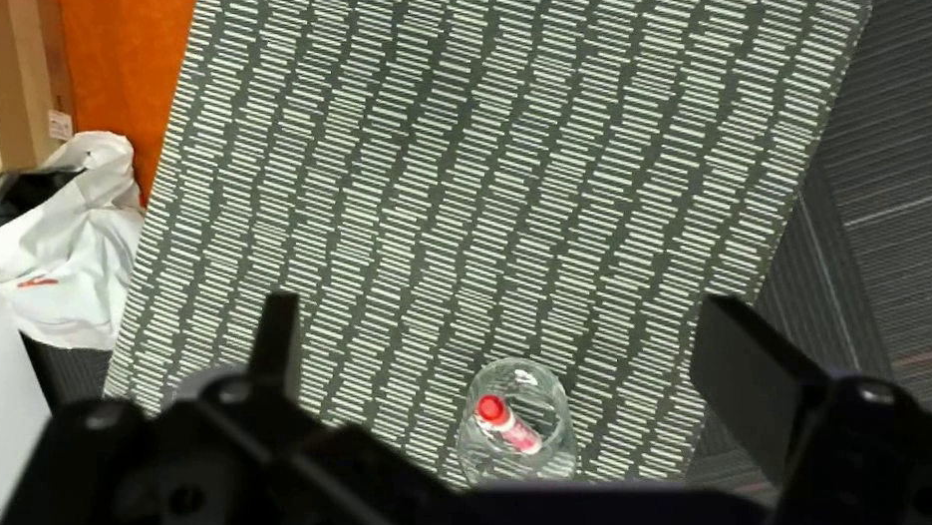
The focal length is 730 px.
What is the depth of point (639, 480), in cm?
56.8
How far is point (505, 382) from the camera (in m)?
0.572
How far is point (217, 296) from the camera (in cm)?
61.3
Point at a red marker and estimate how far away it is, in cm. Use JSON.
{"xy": [495, 415], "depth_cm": 47.2}
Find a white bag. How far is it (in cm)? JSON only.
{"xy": [53, 258], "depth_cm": 106.8}
